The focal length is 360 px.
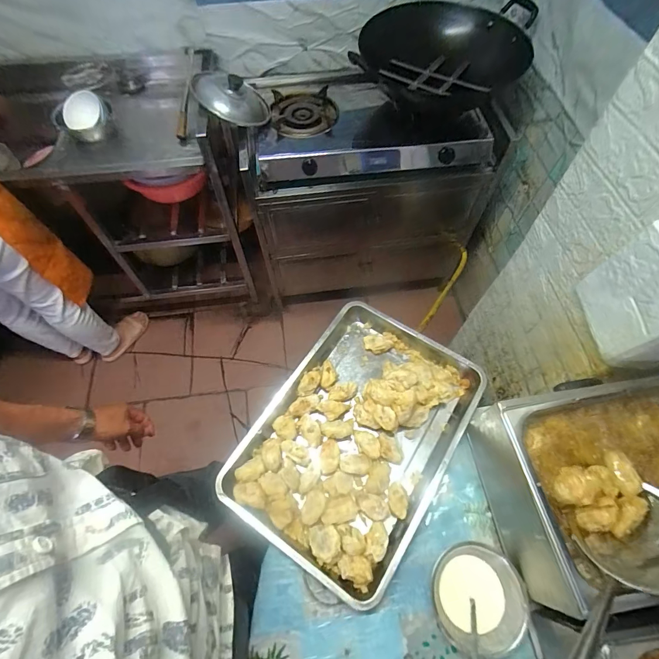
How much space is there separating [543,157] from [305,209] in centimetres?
72.9

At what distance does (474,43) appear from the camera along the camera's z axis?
101.5 centimetres

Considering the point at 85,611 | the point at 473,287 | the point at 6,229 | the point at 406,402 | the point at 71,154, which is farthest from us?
the point at 473,287

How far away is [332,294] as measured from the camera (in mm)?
1623

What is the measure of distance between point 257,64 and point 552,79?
2.986 ft

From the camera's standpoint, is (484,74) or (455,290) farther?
(455,290)

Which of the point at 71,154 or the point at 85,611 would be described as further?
the point at 71,154

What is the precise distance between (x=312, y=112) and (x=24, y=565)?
3.923 feet

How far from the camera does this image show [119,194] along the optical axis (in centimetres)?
132.0

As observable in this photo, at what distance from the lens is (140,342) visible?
159.1 centimetres

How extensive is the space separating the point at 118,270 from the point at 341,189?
112.9cm

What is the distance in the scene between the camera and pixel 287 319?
164.0 centimetres

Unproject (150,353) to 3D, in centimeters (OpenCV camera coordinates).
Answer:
(-78.2, 10.6, 157.6)

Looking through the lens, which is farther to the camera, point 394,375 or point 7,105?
point 7,105

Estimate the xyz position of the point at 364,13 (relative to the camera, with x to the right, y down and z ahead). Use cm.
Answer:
(10.6, -96.3, 109.7)

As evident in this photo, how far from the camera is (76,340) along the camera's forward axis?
4.310 ft

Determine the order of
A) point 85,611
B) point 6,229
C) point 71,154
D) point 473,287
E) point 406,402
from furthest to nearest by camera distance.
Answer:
point 473,287 > point 71,154 > point 6,229 > point 406,402 > point 85,611

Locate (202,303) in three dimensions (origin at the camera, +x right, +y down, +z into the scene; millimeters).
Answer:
(-582, -120, 1654)

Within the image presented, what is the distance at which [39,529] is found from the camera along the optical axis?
0.244 metres

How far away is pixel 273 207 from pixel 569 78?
87.1 centimetres

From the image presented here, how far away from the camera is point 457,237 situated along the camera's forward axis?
1337 mm

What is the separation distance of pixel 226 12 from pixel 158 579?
1.345 metres

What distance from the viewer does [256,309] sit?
167.9 centimetres
